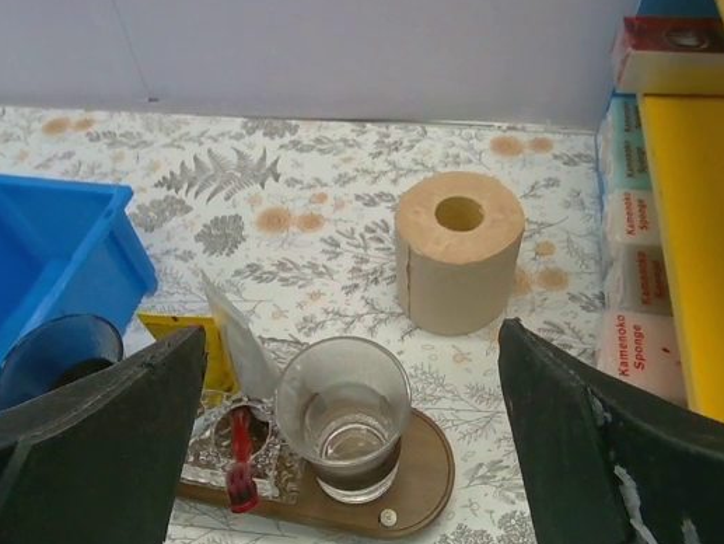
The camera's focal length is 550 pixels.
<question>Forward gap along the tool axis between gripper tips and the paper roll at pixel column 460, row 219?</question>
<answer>Close to 25.6 centimetres.</answer>
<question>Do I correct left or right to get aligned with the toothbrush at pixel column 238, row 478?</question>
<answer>For the toothbrush at pixel column 238, row 478, it's left.</answer>
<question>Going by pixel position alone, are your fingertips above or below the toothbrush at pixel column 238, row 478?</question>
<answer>In the image, the fingertips are above the toothbrush at pixel column 238, row 478.</answer>
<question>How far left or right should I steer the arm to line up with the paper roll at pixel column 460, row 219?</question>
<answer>Best guess: 9.0 centimetres right.</answer>
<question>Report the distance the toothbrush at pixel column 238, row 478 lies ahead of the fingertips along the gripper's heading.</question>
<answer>1.1 centimetres in the pointing direction.</answer>
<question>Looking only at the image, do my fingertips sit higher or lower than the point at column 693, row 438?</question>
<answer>The fingertips are higher in the image.</answer>
